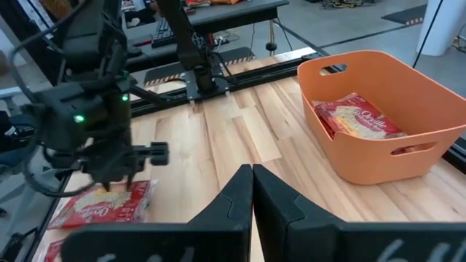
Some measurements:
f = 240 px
The basket at (x=424, y=108) sits 0.431 m from the gripper's fingertips.
The end effector points straight at the popcorn bag at (x=99, y=206) after shifting 0.255 m left and 0.223 m down.
